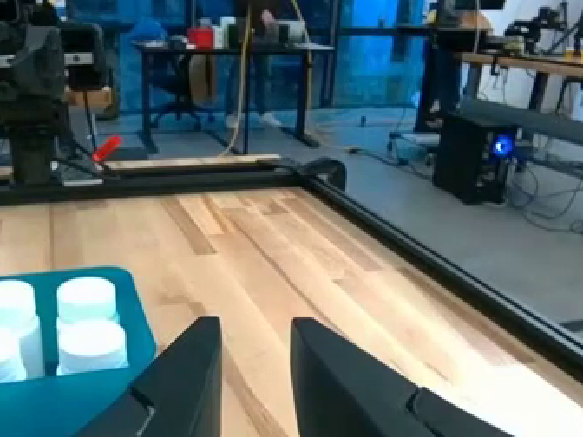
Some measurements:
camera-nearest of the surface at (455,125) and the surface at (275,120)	surface at (455,125)
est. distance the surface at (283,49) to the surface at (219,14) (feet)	2.3
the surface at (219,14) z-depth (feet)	15.5
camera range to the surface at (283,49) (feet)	14.7
